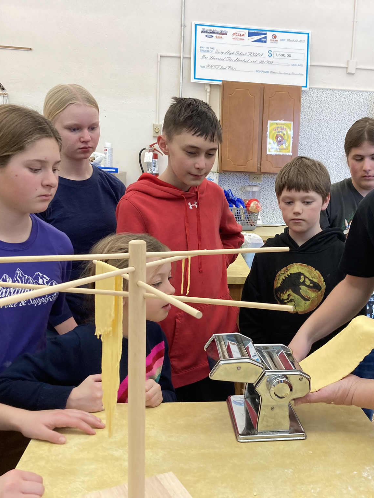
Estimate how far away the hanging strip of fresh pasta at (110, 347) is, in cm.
65.3
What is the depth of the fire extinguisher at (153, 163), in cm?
425.4
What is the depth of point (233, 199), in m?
3.652
